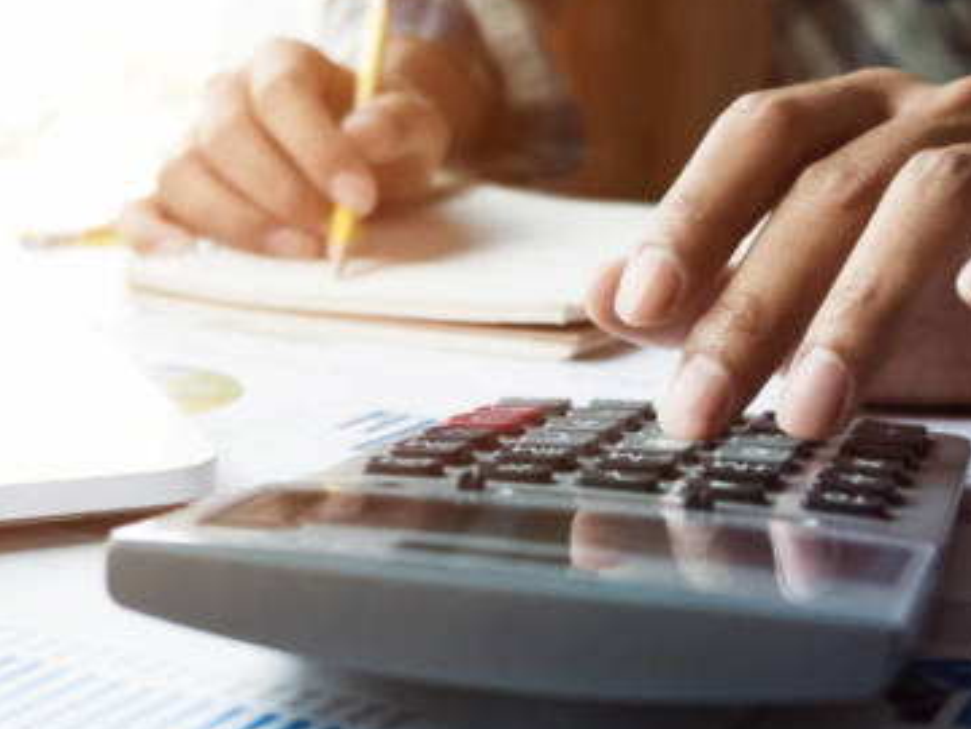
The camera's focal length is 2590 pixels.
How far does the spiral notebook lie from the point of view of this shot (mm)? Answer in a sentence.
Answer:
As far as I can tell, the spiral notebook is 717mm from the camera.
Depth reading at the calculator display screen (mm)? Answer in a sentence.
Answer:
The depth of the calculator display screen is 468mm.
Is point (824, 225) in excess of 1000mm from the lens?
Answer:
No.
For point (810, 449) and point (956, 371), whose distance to the camera is larger? Answer in a sentence.
Answer:
Of point (810, 449) and point (956, 371), the one farther from the camera is point (956, 371).
Estimate depth: point (500, 657). Give it in mm. Answer in a sentence.
Answer:
The range from the camera to point (500, 657) is 450mm.
how far the calculator display screen seen at (583, 541) from the spiral notebook seen at (432, 276)
Give it in mm. Answer in a sentence.
Answer:
The distance separating the calculator display screen seen at (583, 541) and the spiral notebook seen at (432, 276) is roughly 260mm.
